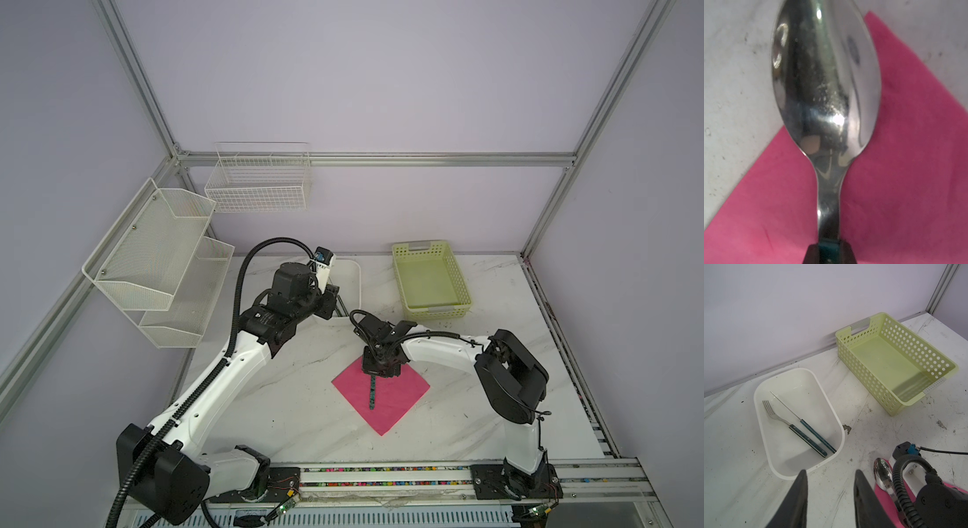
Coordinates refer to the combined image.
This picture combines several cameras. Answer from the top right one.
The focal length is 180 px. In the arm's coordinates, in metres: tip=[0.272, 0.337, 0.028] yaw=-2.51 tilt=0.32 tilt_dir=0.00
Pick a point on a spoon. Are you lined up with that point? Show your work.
Spoon: pixel (824, 81)
Spot straight below the gripper: (825, 252)
Offset right in the picture ≈ 0.000 m
Offset up in the picture ≈ 0.080 m
Picture right, in the arm's axes = (cos(yaw), sin(yaw)) = (cos(-2.51), sin(-2.51)) = (-0.807, -0.590)
Picture up, in the arm's axes = (-sin(yaw), cos(yaw)) = (0.590, -0.807)
Move = offset right × picture right + offset up × picture up = 0.000 × (-0.807, -0.590) + 0.080 × (0.590, -0.807) = (0.047, -0.065) m
Target = tip + move = (0.272, 0.337) + (0.047, -0.065) = (0.319, 0.272) m
Length of the move = √(0.047² + (-0.065)²) = 0.080 m
Lined up (within 0.02 m)? 0.080 ≥ 0.02, so no
